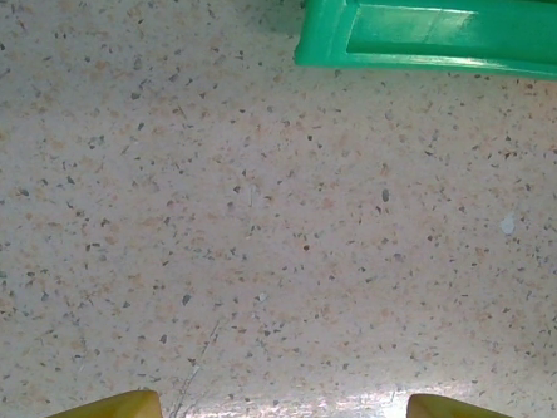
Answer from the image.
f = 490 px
(1) Need depth of the surface at [237, 88] from the camera. (in inches) Roughly is fine. Number only.
Solution: 8
(2) For the surface at [40, 226] and the surface at [469, 80], whose distance to the camera is larger?
Solution: surface at [469, 80]
(3) i need the depth for the surface at [58, 121]
(in inches) Roughly is fine. Number only.
Solution: 7
(4) camera to the surface at [373, 316] distance pls
(in inches) Roughly is fine. Number only.
Solution: 9
(5) How far does the camera sit from the surface at [220, 88]? (in inches) Roughly is fine. Number only.
Solution: 8
(6) How far away does the surface at [10, 401] sit from the point where this was shot? (in inches) Roughly is fine. Number only.
Solution: 7
